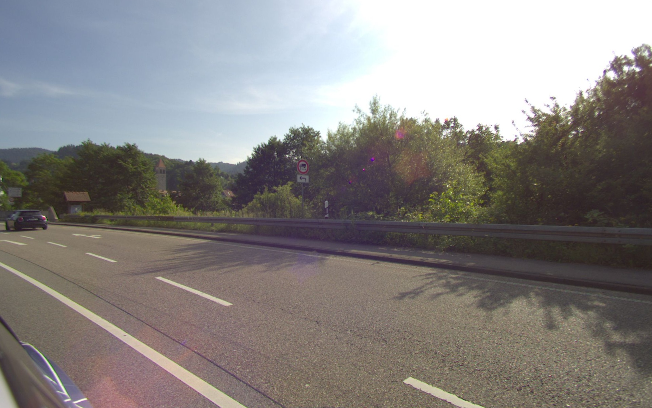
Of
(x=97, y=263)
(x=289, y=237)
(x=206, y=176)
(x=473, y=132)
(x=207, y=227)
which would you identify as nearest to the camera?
(x=97, y=263)

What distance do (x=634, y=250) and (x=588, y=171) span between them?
264 cm

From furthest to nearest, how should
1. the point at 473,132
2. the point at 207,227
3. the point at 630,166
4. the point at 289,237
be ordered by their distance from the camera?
the point at 473,132
the point at 207,227
the point at 289,237
the point at 630,166

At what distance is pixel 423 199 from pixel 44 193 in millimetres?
65864

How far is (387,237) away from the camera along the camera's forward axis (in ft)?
33.4

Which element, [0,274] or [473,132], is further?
[473,132]

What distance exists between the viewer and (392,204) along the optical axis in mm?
14259

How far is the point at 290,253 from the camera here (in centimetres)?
997

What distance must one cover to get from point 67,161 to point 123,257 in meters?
56.7

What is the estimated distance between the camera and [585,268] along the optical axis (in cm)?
630

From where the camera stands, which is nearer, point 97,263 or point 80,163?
point 97,263

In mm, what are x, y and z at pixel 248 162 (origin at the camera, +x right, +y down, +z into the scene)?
(-9081, -4886, 42510)

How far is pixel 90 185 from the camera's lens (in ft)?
165

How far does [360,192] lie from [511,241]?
26.2 ft

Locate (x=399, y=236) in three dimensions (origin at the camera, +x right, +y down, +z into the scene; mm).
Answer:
(2350, 978, 10080)

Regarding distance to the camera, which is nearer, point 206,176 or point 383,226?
point 383,226

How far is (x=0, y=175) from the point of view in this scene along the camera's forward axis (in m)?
62.9

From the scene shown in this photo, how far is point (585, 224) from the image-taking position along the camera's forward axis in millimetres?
7984

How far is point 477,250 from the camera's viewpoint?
8.37 m

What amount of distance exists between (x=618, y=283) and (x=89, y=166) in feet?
190

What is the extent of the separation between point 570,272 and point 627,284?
90 centimetres

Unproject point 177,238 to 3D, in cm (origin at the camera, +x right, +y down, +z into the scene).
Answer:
(-678, 161, 1604)

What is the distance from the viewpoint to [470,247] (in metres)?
8.44
